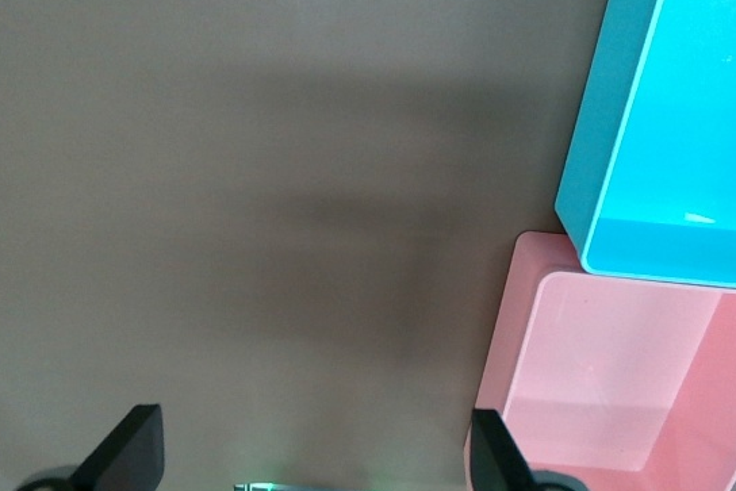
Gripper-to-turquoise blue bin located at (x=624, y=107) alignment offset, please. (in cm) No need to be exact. 20cm to the right; 12cm up
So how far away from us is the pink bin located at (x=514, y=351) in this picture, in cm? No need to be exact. 47cm
